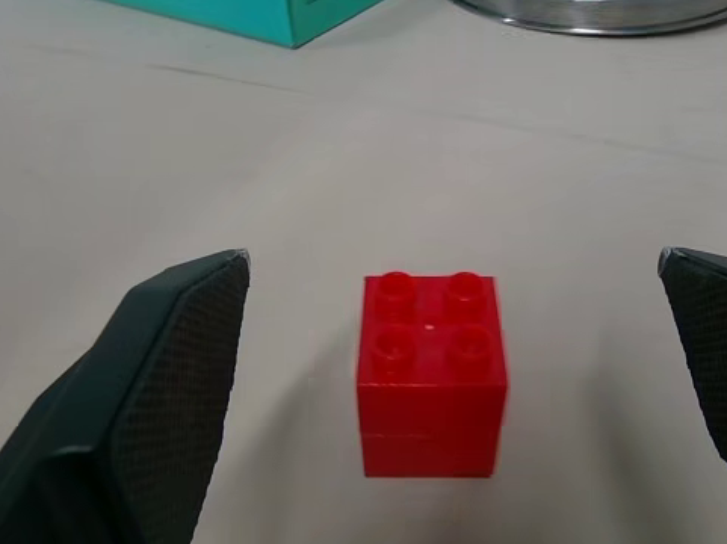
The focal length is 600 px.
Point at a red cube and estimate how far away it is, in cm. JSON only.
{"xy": [433, 372], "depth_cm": 11.1}
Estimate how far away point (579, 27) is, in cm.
31.5
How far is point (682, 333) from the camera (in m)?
0.09
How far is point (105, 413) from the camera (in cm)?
5.8
